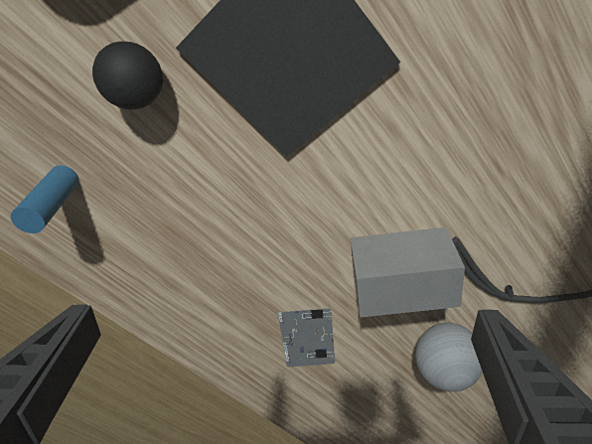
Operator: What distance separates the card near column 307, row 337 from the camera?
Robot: 48.1 centimeters from the camera.
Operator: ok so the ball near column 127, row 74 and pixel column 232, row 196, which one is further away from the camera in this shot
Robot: Pixel column 232, row 196 is the farther one.
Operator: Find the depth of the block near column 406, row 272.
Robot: I'd estimate 36.0 centimeters.
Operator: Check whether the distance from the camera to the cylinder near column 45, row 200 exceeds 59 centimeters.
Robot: no
